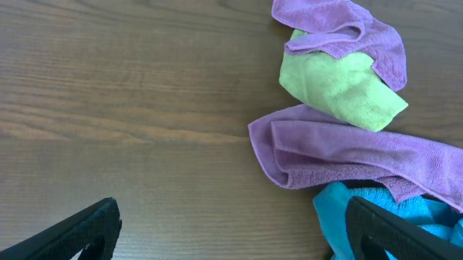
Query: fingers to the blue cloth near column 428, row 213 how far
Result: 32.5 centimeters
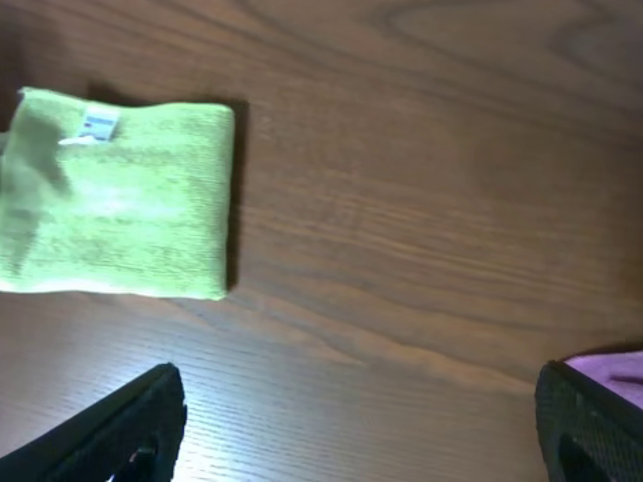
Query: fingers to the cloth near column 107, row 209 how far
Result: 26.0 centimeters
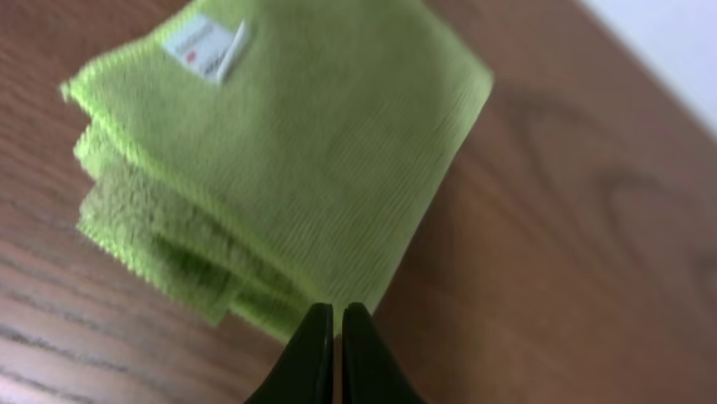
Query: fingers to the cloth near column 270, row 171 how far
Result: 7.7 centimeters
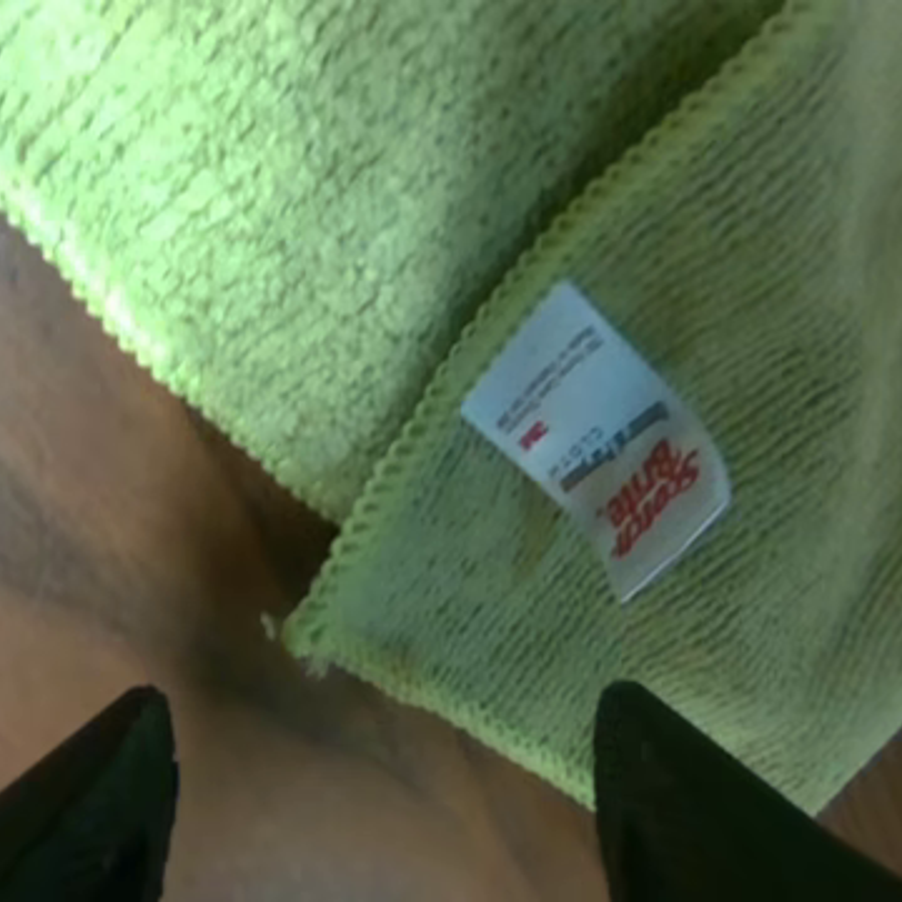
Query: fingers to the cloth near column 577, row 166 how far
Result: 7.1 centimeters
